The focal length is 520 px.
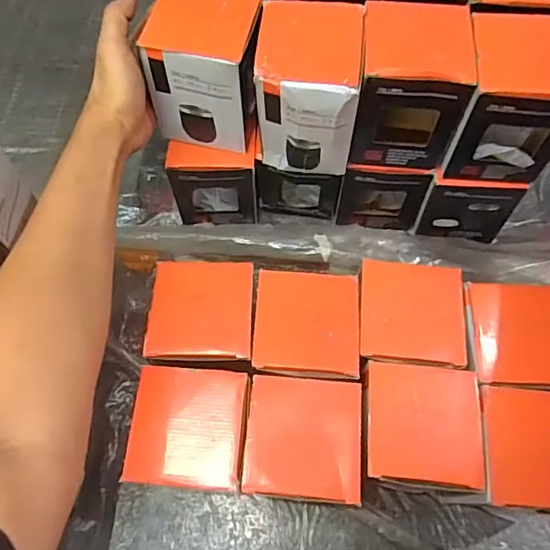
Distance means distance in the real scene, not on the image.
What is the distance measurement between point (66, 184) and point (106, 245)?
0.054 m

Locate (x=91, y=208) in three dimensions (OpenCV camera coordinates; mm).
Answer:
(-138, -50, 389)

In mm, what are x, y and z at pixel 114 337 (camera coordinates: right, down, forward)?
(-176, 69, 577)

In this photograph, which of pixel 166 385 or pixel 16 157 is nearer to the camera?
pixel 166 385

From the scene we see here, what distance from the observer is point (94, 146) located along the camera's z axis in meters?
0.408

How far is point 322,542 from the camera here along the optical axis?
497mm

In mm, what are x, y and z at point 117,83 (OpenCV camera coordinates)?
(-130, -158, 424)

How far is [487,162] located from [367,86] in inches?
5.85

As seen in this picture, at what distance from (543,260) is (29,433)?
49.9 cm

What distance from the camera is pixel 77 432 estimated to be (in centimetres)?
31.8

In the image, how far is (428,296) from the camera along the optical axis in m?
0.464

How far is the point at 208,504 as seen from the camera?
0.507 m

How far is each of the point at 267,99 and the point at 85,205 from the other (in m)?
0.172

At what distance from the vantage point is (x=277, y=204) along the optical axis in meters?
0.618

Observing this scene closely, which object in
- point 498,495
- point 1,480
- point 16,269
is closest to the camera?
point 1,480

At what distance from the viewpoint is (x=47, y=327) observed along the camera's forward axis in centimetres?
32.7

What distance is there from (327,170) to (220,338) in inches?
7.55

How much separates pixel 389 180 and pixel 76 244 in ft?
1.060

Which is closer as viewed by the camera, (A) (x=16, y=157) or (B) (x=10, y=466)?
(B) (x=10, y=466)

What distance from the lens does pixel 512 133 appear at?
1.602 ft

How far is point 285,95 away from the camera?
419mm

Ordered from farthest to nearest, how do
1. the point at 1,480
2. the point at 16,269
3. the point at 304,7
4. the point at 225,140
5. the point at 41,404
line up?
the point at 225,140
the point at 304,7
the point at 16,269
the point at 41,404
the point at 1,480

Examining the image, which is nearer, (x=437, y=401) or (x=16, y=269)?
(x=16, y=269)
